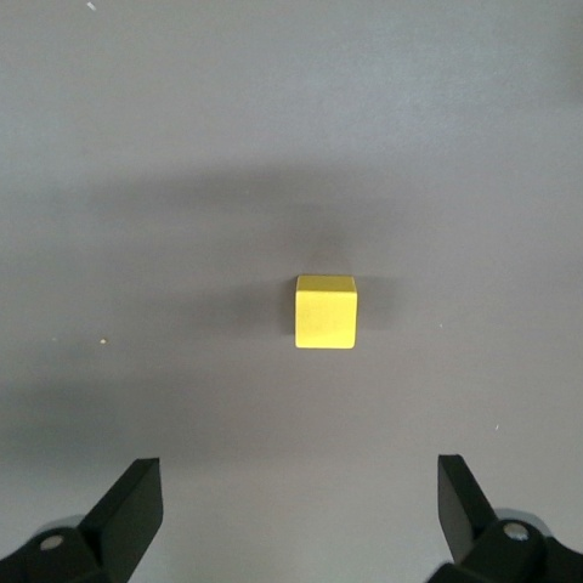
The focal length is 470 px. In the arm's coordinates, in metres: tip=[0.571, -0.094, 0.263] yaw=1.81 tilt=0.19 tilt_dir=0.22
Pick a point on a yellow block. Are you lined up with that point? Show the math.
Yellow block: at (326, 298)
Going straight down, the gripper lands at: (316, 269)
Gap right in the image ≈ 0.009 m
Gap up in the image ≈ -0.011 m
Image right, in the arm's axes = (cos(yaw), sin(yaw)) = (cos(1.81), sin(1.81)) = (-0.237, 0.972)
Image up, in the arm's axes = (-sin(yaw), cos(yaw)) = (-0.972, -0.237)
Move = gap right × image right + gap up × image up = 0.009 × (-0.237, 0.972) + (-0.011) × (-0.972, -0.237) = (0.009, 0.011) m
Goal = tip + move = (0.571, -0.094) + (0.009, 0.011) = (0.580, -0.083) m
Length of the move = √(0.009² + 0.011²) = 0.014 m
Lined up (within 0.02 m)? 0.014 < 0.02, so yes
